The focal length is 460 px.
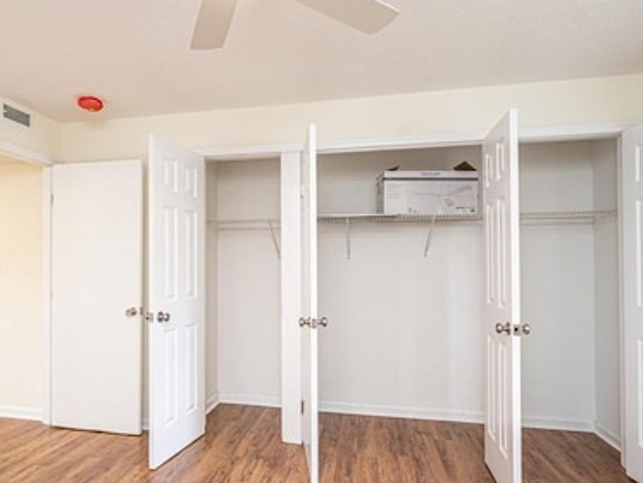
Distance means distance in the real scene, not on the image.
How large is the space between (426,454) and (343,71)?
8.38 ft

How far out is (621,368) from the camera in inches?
123

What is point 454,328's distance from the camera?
12.6ft

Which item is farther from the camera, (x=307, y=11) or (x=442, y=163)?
(x=442, y=163)

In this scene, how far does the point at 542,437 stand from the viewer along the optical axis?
3.56m

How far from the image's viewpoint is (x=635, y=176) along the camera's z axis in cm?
294

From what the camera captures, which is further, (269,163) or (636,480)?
(269,163)

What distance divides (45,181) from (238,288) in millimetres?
1826

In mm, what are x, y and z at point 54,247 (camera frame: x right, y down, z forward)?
(-2120, 48, 3338)

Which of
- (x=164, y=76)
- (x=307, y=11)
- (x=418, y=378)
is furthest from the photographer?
(x=418, y=378)

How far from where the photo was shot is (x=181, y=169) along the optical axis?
3132 millimetres

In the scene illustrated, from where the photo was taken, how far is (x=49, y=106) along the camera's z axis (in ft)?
10.5

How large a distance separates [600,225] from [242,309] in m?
2.88

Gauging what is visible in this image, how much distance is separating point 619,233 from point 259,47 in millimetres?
2525

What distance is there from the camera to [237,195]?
4.10 m

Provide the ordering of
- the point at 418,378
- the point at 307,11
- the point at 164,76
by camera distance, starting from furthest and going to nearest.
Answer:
the point at 418,378 → the point at 164,76 → the point at 307,11

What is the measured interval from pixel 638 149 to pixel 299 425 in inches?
108

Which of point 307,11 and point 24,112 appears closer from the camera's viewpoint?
point 307,11

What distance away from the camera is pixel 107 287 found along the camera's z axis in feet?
10.8

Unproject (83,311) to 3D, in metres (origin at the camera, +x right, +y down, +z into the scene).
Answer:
(-1.86, 0.54, 3.30)

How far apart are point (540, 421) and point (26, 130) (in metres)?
4.53

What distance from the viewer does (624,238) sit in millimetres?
3003

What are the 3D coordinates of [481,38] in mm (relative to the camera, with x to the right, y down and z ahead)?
(812, -1058, 2568)
